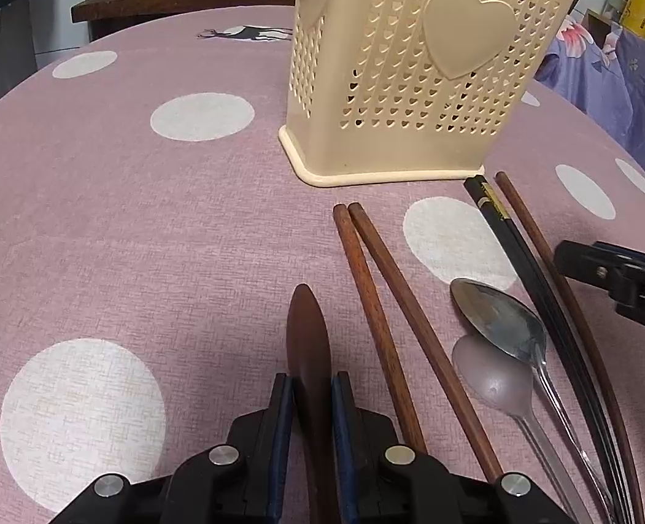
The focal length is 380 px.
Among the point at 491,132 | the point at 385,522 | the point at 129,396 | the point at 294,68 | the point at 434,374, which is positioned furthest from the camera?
the point at 491,132

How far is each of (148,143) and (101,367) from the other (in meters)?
0.143

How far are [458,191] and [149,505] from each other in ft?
0.731

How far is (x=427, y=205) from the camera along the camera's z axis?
0.676 ft

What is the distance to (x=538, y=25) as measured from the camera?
0.144 m

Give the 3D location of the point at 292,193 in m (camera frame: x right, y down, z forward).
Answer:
(-0.015, -0.035, 0.193)

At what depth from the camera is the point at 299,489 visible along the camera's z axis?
105 millimetres

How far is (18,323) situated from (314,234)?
5.60 inches

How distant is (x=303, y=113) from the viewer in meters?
0.185

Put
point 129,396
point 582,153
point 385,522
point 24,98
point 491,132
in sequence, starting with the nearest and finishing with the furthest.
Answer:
point 385,522 < point 129,396 < point 491,132 < point 24,98 < point 582,153

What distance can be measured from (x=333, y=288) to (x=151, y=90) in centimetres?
21.9

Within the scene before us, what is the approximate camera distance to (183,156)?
20.1 cm

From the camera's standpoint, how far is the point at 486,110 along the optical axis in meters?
0.190

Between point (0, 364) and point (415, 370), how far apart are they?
17.1cm

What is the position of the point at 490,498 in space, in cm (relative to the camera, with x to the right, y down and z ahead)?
(3.6, 4.9, 6.2)

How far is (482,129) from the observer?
0.669 ft

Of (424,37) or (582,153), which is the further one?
(582,153)

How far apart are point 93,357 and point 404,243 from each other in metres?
0.149

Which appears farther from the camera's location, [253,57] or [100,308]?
[253,57]

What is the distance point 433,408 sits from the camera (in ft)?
0.429

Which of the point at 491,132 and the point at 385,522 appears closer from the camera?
the point at 385,522

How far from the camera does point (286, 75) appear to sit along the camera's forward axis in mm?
289

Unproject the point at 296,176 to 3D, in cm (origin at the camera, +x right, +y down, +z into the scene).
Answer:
(-1.4, -4.7, 20.2)
